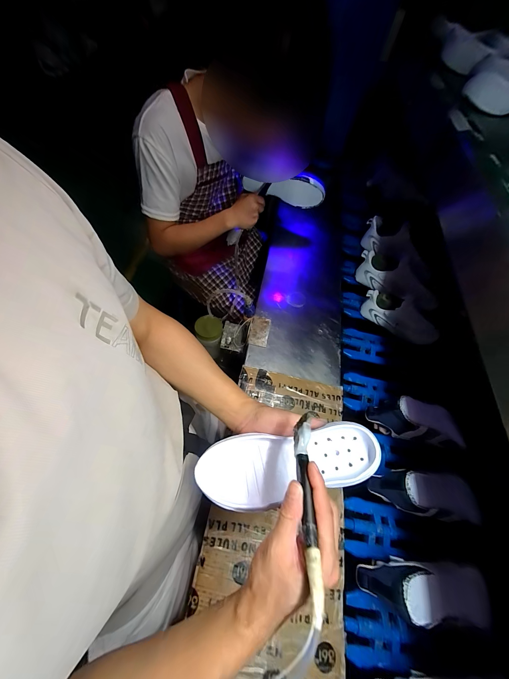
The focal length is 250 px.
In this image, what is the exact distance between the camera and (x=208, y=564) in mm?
408

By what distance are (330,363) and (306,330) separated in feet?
0.374

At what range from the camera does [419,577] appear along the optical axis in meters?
0.387

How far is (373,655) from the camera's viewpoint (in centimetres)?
40.4

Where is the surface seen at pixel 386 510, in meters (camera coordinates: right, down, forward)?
(0.269, 0.347, 0.505)

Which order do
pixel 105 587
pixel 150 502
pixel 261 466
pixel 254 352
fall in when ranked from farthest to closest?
pixel 254 352 > pixel 261 466 > pixel 150 502 > pixel 105 587

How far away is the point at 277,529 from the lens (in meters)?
0.245

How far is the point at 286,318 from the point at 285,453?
423mm

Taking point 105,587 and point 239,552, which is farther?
point 239,552

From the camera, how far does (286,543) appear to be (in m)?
0.237

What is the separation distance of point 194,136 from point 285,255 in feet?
1.313

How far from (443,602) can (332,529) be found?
0.359 meters

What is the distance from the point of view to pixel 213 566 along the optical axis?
1.337 feet

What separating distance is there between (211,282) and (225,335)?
10.43 inches

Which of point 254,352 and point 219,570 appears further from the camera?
point 254,352

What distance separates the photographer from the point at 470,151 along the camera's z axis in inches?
22.67

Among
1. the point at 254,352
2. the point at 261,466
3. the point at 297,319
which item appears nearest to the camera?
the point at 261,466

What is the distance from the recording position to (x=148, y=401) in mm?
257

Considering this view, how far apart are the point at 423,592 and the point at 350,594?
0.122 meters

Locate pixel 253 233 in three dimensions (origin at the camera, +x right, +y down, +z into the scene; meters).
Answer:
(-0.004, -0.385, 0.902)

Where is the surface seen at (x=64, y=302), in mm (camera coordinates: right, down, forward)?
(-142, -28, 185)

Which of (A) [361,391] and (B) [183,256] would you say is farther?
(B) [183,256]

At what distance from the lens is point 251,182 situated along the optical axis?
2.325 feet
